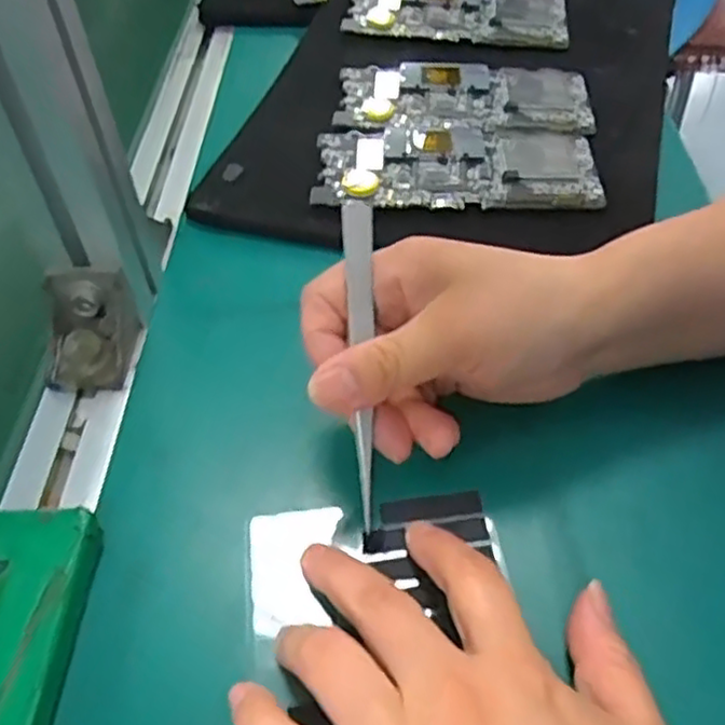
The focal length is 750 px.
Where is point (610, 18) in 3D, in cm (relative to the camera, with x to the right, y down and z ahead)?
(17.3, -24.0, 52.7)

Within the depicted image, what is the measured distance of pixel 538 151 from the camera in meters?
0.43

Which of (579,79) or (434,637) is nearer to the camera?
(434,637)

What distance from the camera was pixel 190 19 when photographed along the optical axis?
0.57 metres

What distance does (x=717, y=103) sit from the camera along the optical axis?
1526 mm

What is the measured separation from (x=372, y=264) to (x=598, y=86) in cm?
27.2

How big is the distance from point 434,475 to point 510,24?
359mm

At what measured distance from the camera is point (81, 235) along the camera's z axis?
0.33 m

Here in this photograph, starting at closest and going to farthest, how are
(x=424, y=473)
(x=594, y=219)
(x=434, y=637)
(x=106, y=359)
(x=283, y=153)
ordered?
1. (x=434, y=637)
2. (x=424, y=473)
3. (x=106, y=359)
4. (x=594, y=219)
5. (x=283, y=153)

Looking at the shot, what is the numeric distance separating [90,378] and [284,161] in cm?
17.6

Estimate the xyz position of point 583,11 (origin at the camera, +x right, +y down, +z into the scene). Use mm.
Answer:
(154, -245, 527)

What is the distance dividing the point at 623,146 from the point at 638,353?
0.627ft

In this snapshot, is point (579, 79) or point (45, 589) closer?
point (45, 589)

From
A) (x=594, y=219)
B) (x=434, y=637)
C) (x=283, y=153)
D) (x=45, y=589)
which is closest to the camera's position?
(x=434, y=637)

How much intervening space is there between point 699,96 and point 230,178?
1394mm

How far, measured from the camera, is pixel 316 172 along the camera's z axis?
0.42 m

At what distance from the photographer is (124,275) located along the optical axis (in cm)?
34.5

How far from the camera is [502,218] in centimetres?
39.7

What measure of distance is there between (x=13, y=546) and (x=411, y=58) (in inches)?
14.99

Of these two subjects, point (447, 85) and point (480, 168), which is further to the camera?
point (447, 85)

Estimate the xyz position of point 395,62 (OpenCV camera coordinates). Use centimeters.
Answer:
(2.1, -19.6, 49.2)

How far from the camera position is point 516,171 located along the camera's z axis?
1.365ft

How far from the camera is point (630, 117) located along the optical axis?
1.510ft
